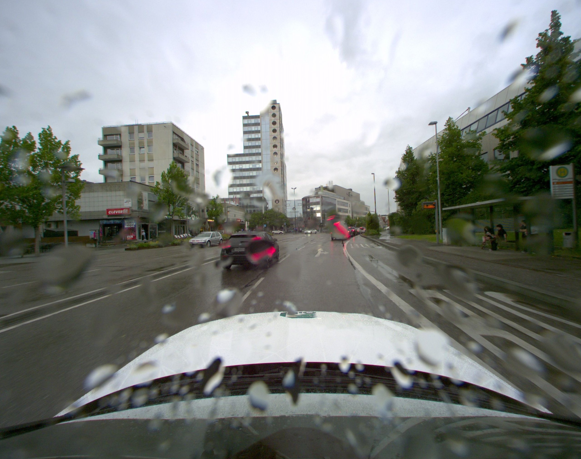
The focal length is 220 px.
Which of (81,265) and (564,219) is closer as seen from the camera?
(81,265)

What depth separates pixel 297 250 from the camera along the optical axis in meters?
14.3

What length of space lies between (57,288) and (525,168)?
82.1 feet

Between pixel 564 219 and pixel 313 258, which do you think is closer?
pixel 313 258

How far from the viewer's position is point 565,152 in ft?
41.3

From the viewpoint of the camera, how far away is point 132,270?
8.62m

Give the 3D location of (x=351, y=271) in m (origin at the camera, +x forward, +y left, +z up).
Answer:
(7.26, -2.03, -1.38)

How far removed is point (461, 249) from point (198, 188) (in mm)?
56219

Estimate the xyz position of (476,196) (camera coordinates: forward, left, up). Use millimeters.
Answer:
(20064, -17265, 3036)

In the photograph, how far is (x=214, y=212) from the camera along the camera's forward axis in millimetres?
44409

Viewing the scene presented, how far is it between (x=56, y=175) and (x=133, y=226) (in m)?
15.4

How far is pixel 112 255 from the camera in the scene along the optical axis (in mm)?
15227

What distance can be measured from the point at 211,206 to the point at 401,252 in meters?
39.6

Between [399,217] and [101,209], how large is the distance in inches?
1693

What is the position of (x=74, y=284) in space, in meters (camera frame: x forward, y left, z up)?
(6.65, 6.33, -1.58)

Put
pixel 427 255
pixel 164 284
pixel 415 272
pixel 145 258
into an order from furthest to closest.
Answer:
pixel 145 258, pixel 427 255, pixel 415 272, pixel 164 284

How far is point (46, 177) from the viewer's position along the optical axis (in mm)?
15110

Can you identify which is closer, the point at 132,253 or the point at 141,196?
the point at 132,253

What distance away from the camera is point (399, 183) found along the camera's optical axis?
31.2 meters

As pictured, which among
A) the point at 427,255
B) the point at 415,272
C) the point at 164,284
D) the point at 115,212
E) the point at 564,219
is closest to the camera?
the point at 164,284

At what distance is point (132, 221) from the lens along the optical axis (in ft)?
97.1

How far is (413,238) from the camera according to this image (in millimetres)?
21373

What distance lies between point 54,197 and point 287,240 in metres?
19.3
